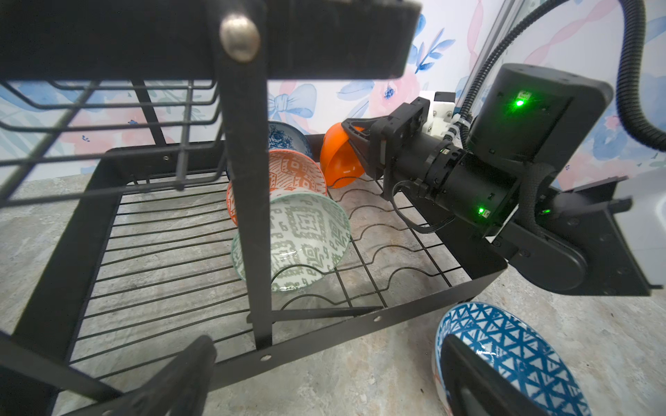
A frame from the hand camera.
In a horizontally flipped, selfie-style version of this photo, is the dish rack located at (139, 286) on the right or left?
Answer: right
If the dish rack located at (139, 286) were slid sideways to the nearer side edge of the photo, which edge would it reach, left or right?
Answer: left
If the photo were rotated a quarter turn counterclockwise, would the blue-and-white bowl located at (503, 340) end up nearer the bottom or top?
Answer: top
